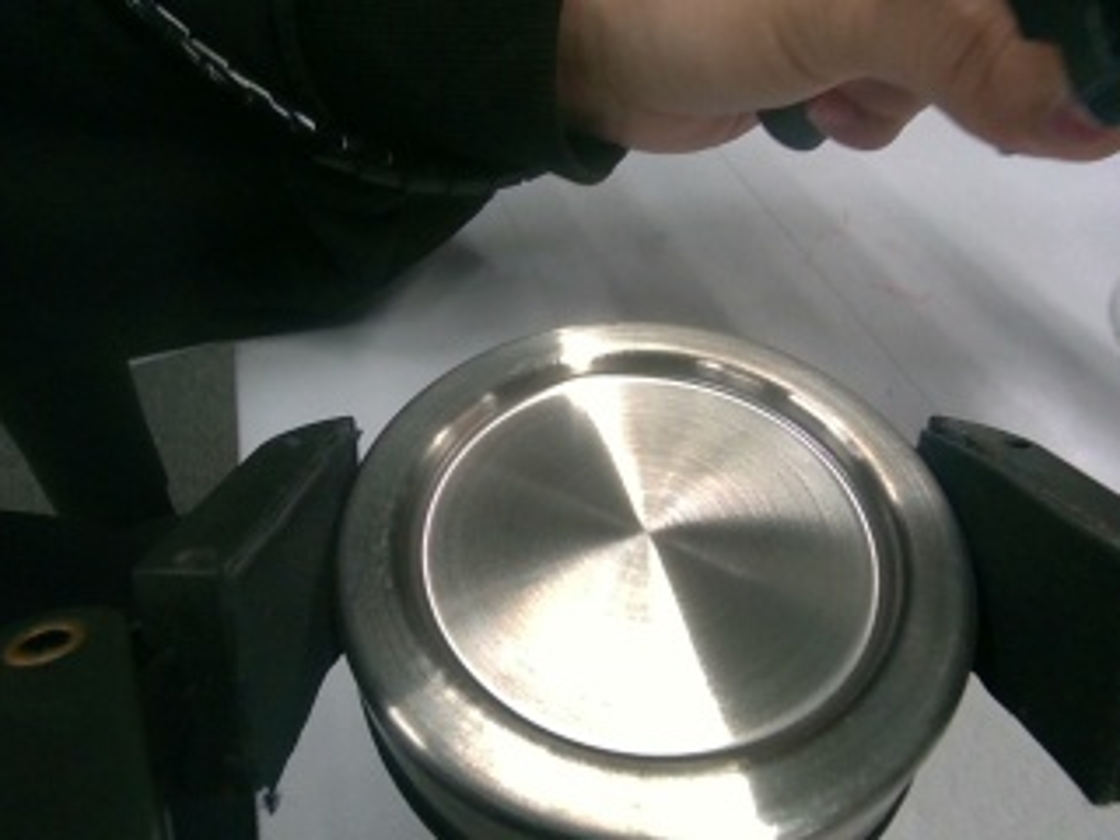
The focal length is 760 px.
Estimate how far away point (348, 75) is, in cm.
18.9
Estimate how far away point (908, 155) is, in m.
0.305
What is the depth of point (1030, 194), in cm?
28.5
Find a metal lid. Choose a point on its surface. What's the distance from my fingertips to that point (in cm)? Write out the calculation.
Where the fingertips would meet: pixel (629, 463), depth ≈ 11.2 cm
Metal lid: pixel (659, 607), depth ≈ 7.5 cm
Forward = object depth - fingertip depth = 7.5 - 11.2 = -3.7 cm
Right of the fingertips ≈ 0.0 cm
Down from the fingertips ≈ 1.2 cm
Straight-line distance = √(forward² + right² + down²) = √((-3.7)² + 0.0² + 1.2²) = 3.9 cm
